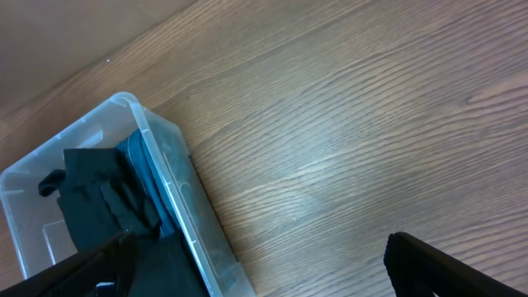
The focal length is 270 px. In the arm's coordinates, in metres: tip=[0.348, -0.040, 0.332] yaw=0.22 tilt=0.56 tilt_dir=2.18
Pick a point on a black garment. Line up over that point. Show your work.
Black garment: at (107, 207)
Going straight down, the gripper lands at: (313, 187)
Offset right in the picture ≈ -0.294 m
Offset up in the picture ≈ -0.028 m
Picture right, in the arm's axes = (cos(yaw), sin(yaw)) = (cos(0.22), sin(0.22)) = (0.976, 0.218)
Picture up, in the arm's axes = (-sin(yaw), cos(yaw)) = (-0.218, 0.976)
Move = offset right × picture right + offset up × picture up = -0.294 × (0.976, 0.218) + (-0.028) × (-0.218, 0.976) = (-0.281, -0.091) m
Target = tip + move = (0.348, -0.040) + (-0.281, -0.091) = (0.067, -0.131) m
Length of the move = √((-0.281)² + (-0.091)²) = 0.295 m
Lined up before moving (within 0.02 m)? 0.295 ≥ 0.02, so no
